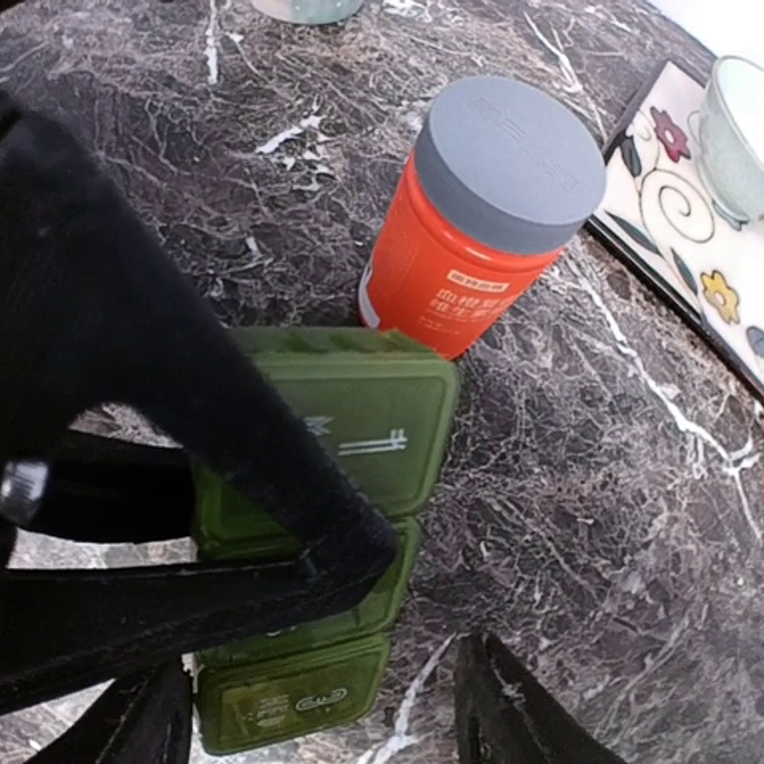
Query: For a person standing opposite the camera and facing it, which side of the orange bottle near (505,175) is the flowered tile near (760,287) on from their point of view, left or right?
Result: left
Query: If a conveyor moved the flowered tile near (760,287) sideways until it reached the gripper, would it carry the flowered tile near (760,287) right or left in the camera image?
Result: left
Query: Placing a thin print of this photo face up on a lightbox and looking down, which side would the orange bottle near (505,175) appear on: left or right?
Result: right
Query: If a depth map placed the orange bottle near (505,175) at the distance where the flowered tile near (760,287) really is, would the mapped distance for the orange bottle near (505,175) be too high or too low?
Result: too high
